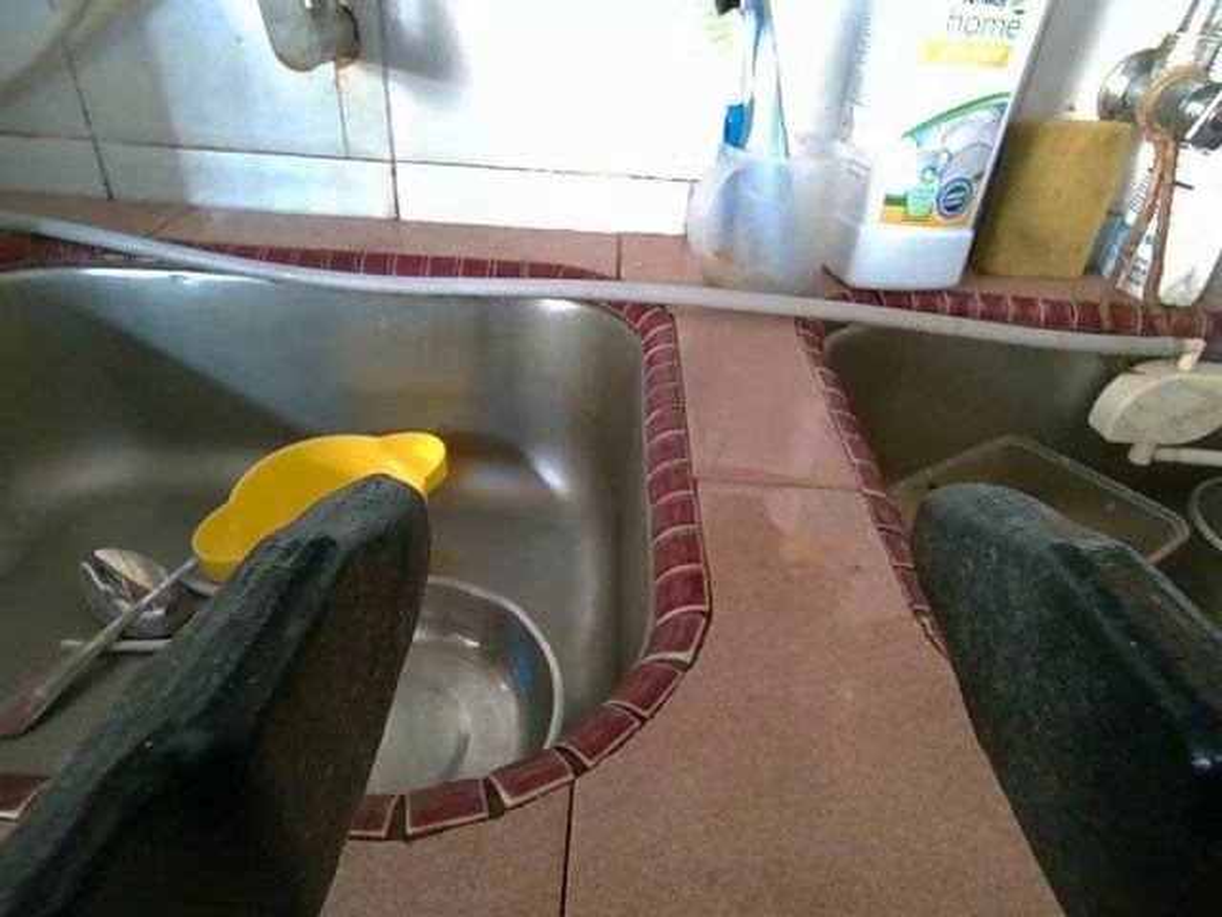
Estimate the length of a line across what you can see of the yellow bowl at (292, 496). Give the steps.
Real size: about 14.3 cm
Opposite edges: (193, 539), (434, 437)
Size in pixels = sqrt((434 - 193)^2 + (539 - 437)^2) = 262 px
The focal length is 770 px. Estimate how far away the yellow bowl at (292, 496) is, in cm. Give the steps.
Distance from the camera = focal length * real size / size in pixels = 770 * 14.3 / 262 = 42.0 cm
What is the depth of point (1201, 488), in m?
0.468
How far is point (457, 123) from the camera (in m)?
0.481
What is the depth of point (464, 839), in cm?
17.0
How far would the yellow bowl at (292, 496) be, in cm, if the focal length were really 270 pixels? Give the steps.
Distance from the camera = focal length * real size / size in pixels = 270 * 14.3 / 262 = 14.7 cm
